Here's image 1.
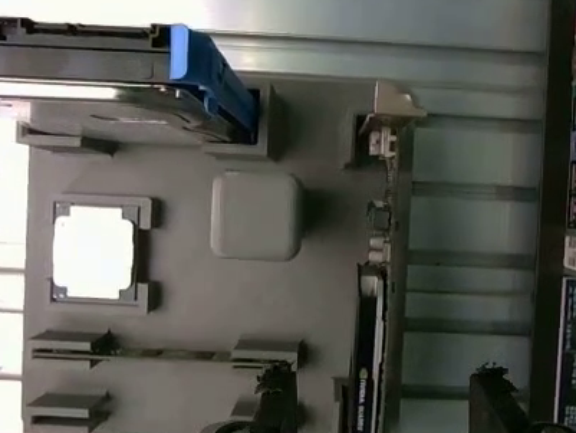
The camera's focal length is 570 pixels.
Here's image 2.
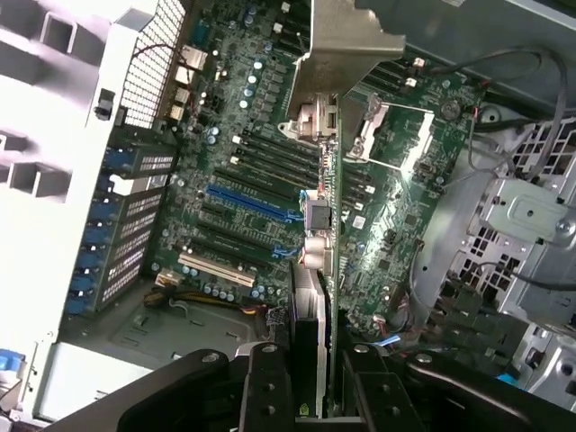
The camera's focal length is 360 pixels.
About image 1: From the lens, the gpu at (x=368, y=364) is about twenty-five centimetres away.
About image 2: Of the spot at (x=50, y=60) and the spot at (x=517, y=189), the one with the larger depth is the spot at (x=50, y=60).
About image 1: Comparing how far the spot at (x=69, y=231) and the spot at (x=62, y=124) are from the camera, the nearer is the spot at (x=62, y=124).
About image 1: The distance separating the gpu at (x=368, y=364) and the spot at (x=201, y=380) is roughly twelve centimetres.
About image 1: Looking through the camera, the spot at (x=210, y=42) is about eighteen centimetres away.
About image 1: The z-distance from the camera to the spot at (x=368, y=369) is twenty-five centimetres.
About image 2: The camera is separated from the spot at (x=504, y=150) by forty centimetres.
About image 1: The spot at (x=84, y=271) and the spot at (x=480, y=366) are twenty-three centimetres apart.
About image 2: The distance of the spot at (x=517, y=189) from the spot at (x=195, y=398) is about thirty-three centimetres.
